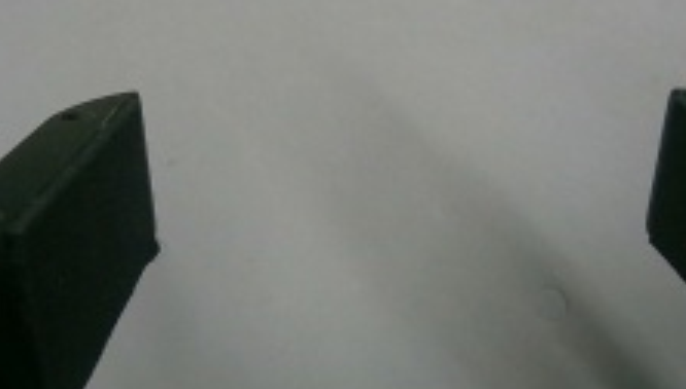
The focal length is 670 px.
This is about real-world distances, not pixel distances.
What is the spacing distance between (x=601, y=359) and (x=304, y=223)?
68mm

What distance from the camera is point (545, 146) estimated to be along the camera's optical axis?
0.482 feet

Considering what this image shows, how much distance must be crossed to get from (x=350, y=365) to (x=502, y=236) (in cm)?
4.2

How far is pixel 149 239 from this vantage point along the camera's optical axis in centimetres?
10.4

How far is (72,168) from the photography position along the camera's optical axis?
8.0 centimetres

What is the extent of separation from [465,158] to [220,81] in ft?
0.214

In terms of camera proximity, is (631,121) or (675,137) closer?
(675,137)

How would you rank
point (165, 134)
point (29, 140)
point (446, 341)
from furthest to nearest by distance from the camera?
point (165, 134) > point (446, 341) > point (29, 140)

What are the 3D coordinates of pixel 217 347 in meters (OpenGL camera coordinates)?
(-0.027, -0.033, -0.149)

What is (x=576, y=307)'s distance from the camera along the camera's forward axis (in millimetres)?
135

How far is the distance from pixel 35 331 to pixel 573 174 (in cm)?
11.0

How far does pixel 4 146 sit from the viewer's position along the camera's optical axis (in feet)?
0.578

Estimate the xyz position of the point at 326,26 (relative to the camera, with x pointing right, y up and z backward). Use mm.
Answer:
(-4, 43, -169)

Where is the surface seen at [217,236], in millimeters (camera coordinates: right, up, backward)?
(-29, -9, -157)

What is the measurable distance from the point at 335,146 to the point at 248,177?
0.071 feet

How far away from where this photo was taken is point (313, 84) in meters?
0.164

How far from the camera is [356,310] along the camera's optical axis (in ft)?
0.475

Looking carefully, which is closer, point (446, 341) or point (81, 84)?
point (446, 341)

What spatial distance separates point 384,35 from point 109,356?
9.9 centimetres

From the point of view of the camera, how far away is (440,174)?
0.150 meters

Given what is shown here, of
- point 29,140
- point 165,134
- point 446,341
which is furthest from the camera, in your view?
point 165,134

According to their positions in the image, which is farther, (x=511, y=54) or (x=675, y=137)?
(x=511, y=54)

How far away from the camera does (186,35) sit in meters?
0.177
